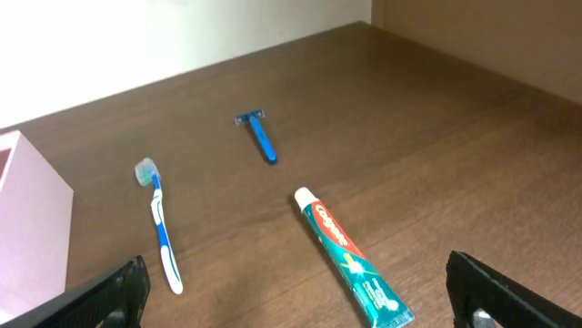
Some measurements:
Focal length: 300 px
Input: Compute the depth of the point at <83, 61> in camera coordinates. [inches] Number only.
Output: 19.8
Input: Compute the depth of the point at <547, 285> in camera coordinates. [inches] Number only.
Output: 8.9
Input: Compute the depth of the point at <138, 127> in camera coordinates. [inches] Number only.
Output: 18.0
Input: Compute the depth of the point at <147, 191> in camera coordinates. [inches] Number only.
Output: 13.7
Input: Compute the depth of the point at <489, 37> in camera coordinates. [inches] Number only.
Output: 18.7
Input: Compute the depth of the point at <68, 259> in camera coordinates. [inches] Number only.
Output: 11.3
